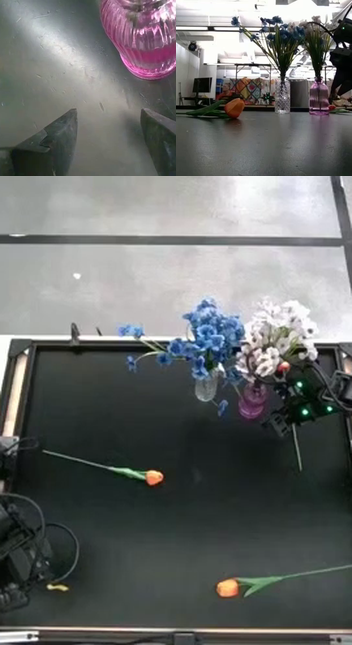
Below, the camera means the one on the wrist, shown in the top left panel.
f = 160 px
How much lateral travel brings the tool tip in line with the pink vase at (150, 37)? My estimate is 1.9 centimetres to the right.
